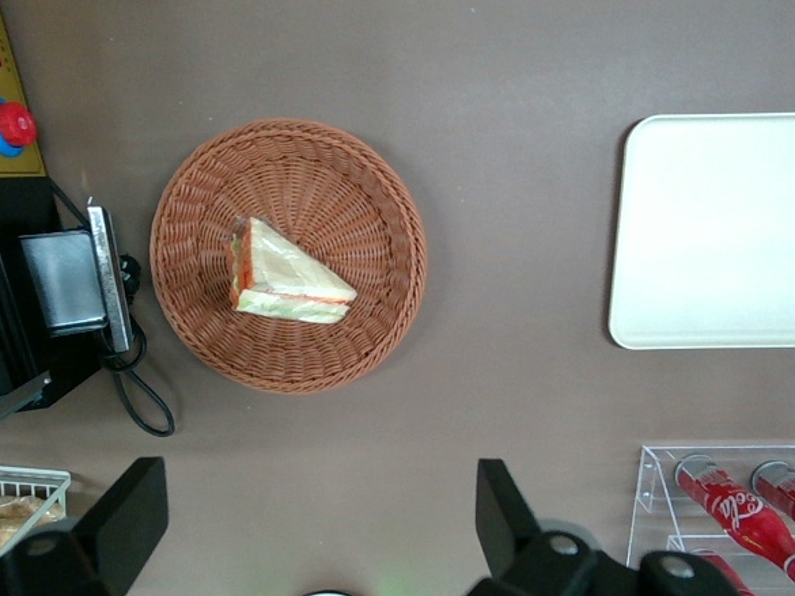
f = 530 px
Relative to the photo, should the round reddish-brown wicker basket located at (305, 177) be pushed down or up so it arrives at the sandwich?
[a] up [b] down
[b] down
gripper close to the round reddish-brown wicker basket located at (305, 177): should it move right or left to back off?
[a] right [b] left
[a] right
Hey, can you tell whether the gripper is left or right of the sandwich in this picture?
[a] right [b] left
[a] right
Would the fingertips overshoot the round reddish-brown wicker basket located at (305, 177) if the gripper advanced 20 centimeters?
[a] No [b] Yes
[a] No
